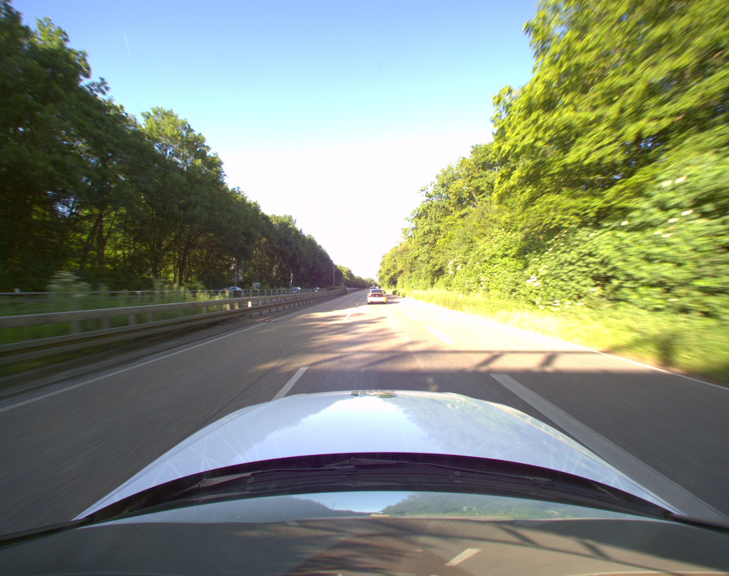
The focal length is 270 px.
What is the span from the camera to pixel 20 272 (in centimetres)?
1813

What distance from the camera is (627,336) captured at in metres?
6.13

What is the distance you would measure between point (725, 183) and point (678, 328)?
128 inches

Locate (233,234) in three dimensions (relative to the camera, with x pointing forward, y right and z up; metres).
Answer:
(35.33, -17.61, 6.62)

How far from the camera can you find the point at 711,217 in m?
6.46

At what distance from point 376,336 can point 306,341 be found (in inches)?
83.9

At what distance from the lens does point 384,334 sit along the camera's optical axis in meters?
8.99

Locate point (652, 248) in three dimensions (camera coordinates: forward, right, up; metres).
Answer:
(7.18, 7.46, 0.98)

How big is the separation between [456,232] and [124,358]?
29713 mm

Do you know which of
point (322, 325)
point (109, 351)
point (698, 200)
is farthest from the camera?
point (322, 325)

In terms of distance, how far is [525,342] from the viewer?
24.9ft

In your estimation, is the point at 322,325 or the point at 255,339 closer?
the point at 255,339

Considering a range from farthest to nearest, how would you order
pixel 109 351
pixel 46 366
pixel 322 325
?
pixel 322 325, pixel 109 351, pixel 46 366

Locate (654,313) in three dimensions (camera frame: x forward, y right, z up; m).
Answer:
(7.21, 7.52, -0.70)

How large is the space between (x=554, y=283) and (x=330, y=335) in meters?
9.15

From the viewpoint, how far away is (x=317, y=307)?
22501 mm

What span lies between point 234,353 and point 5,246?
76.2ft

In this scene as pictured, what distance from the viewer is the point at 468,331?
9.46m

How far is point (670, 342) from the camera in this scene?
17.3 feet

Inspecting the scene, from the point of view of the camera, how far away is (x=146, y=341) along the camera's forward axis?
23.0 ft

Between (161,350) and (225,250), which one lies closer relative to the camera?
(161,350)

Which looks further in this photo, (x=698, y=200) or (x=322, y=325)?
(x=322, y=325)

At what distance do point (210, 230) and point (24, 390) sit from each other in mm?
33886
